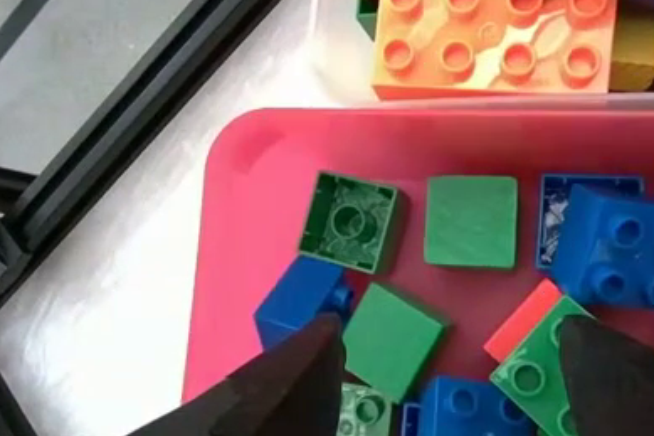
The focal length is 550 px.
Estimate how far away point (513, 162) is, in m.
0.175
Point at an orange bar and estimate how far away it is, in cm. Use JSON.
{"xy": [545, 295], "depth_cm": 16.3}
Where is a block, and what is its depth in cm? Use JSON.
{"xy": [474, 39], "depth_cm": 14.7}
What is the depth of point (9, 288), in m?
0.268
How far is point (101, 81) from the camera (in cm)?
137.7
